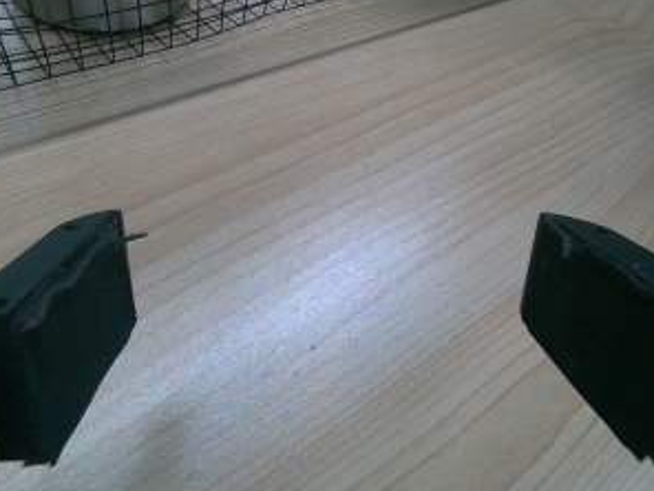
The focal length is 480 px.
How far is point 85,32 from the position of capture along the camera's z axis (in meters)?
0.213

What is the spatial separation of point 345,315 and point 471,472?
59 mm

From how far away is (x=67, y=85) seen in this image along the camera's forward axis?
19.4 centimetres

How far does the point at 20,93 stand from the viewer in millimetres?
186

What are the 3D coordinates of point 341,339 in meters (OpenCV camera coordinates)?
(0.004, 0.030, 0.156)

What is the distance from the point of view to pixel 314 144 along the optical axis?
7.96 inches

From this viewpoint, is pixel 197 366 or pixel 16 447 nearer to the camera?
pixel 16 447

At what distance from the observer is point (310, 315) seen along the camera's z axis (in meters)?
0.159

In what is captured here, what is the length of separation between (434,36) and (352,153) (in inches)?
4.33

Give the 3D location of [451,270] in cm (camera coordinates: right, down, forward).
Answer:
(4.6, 0.9, 18.0)

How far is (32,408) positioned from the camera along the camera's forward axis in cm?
6.5

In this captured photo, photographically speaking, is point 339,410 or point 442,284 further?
point 442,284

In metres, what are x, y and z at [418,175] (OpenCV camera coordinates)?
(0.038, -0.029, 0.204)

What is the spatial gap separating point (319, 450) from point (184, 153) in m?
0.119

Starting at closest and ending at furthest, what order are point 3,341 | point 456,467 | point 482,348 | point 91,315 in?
point 3,341, point 91,315, point 456,467, point 482,348

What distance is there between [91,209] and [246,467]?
0.101 m

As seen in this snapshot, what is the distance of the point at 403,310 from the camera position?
0.547 feet

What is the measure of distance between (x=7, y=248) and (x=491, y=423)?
0.163 meters

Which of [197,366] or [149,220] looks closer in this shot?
[197,366]

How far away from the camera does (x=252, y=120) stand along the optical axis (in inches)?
8.01

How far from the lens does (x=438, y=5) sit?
0.287m

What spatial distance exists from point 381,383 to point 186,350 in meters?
0.061

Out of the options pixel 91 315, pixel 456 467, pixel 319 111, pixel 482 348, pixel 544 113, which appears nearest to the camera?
pixel 91 315
